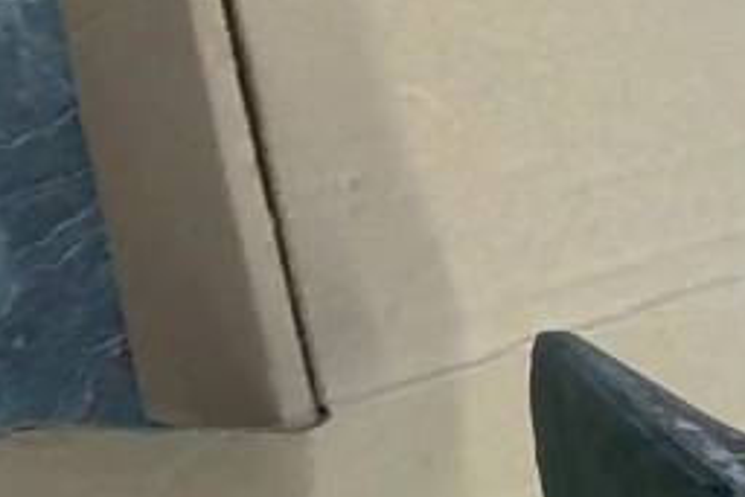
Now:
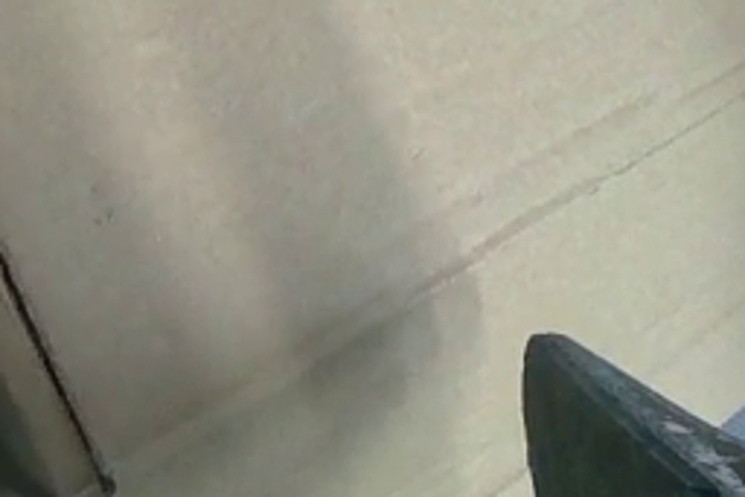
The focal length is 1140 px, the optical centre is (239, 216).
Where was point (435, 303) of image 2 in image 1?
hidden
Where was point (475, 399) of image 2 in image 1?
hidden
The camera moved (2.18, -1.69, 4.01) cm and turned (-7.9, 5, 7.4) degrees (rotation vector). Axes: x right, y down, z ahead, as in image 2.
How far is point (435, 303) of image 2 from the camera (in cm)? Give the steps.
Match in image 1: hidden, so can't triangulate
Depth ≈ 15.7 cm
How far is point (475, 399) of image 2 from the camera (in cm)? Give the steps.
Match in image 1: hidden, so can't triangulate
Depth ≈ 16.4 cm
